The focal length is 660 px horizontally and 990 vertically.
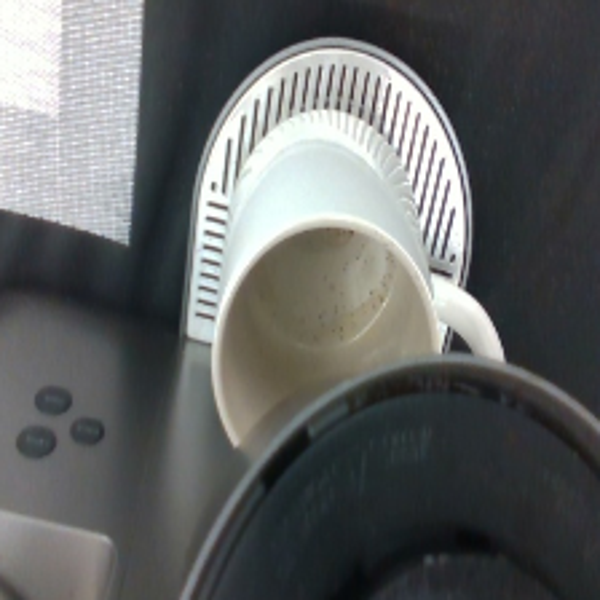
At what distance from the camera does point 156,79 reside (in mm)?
348

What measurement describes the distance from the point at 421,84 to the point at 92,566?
0.695ft

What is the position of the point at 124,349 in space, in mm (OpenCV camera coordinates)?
(-100, 18, 355)

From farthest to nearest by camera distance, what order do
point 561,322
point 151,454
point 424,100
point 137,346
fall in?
1. point 561,322
2. point 137,346
3. point 424,100
4. point 151,454

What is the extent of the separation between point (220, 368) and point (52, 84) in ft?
0.509

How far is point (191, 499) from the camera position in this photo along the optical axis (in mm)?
295

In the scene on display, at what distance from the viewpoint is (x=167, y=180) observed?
36.4 cm

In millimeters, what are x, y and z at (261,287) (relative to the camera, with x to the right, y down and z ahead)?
(-26, -4, 346)

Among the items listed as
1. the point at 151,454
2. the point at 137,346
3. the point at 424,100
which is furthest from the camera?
the point at 137,346

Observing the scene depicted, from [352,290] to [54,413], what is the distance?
153mm

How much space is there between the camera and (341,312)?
0.355 m

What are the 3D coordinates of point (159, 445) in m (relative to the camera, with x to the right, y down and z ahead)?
(-0.071, 0.046, 0.312)

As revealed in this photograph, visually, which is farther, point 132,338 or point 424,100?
point 132,338

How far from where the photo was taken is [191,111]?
0.353 m

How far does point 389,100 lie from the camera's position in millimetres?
328

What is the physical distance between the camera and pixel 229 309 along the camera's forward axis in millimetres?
267

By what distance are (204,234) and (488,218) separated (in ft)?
0.520

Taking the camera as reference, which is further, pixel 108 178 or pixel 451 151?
pixel 108 178

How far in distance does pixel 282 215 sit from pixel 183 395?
0.109 meters

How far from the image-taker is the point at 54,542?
10.65 inches

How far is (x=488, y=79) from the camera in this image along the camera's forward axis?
0.348m

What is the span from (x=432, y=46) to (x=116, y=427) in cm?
20.4

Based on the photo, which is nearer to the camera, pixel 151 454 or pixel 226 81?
pixel 151 454
